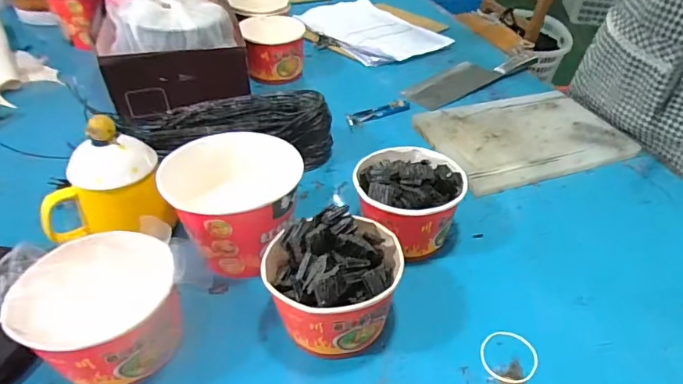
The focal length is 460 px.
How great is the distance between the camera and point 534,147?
65.5 cm

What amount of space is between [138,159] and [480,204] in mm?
394

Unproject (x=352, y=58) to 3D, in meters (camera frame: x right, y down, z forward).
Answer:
(0.025, -0.254, 0.895)

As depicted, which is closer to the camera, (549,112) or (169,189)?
(169,189)

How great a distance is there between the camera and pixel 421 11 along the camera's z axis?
113.0 centimetres

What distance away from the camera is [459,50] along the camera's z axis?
3.092ft

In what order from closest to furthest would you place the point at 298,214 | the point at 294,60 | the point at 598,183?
1. the point at 298,214
2. the point at 598,183
3. the point at 294,60

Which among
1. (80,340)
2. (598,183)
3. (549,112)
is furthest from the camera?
(549,112)

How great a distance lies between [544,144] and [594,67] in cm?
20.4

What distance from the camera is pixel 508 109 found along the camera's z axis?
0.74 meters

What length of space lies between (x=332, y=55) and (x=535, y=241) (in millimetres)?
552

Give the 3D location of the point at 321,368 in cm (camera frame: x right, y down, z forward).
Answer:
(-1.7, 16.1, 41.8)

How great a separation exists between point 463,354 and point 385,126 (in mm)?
392

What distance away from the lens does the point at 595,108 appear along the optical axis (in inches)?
30.09

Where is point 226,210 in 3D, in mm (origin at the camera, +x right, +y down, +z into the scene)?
(-101, 17, 426)

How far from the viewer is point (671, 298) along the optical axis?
0.46 metres

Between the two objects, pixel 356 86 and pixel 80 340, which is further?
pixel 356 86

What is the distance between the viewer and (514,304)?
46.2cm

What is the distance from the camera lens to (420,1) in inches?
46.48

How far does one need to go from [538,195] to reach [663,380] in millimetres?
277

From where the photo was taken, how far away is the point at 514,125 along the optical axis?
2.284 ft

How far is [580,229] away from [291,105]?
0.41m
